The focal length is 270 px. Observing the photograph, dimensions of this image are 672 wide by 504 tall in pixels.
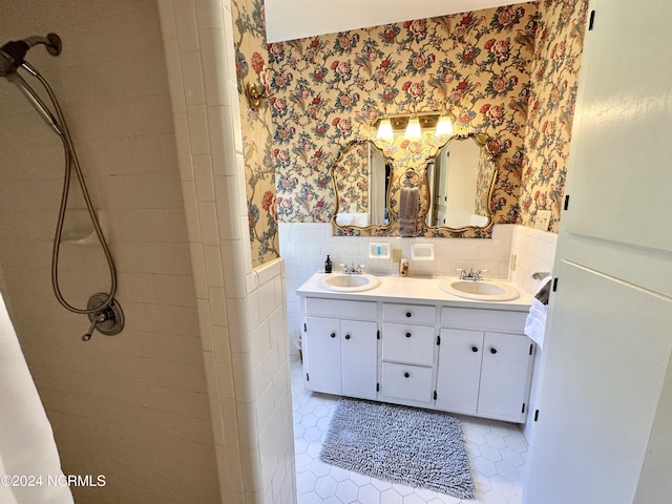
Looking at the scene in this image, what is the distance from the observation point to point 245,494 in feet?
2.87

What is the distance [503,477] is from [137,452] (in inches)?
72.0

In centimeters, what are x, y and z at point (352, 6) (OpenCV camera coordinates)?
(10, -155, 171)

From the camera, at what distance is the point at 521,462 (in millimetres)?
1588

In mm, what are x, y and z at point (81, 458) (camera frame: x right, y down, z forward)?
(-1095, 888, 1169)

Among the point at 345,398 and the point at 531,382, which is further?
the point at 345,398

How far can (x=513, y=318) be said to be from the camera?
164 centimetres

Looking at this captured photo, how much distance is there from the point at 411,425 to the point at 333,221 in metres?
1.60

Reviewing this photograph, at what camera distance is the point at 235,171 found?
0.69 metres

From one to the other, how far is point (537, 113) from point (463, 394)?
190cm

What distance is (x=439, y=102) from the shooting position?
1970 millimetres

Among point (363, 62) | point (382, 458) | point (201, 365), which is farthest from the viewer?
point (363, 62)

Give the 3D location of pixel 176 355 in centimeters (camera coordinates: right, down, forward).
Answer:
(-54, 35, 92)

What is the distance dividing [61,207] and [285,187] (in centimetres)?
164

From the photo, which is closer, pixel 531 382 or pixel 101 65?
pixel 101 65

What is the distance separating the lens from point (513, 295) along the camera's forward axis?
1701 millimetres

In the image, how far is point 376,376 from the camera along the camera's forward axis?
76.6 inches

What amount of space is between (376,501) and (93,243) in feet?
5.64

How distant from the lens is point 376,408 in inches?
77.6

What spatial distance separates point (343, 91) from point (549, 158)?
1475 millimetres

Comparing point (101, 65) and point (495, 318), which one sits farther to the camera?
point (495, 318)

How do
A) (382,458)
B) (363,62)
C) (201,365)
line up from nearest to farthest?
(201,365) → (382,458) → (363,62)

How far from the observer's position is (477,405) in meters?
1.81
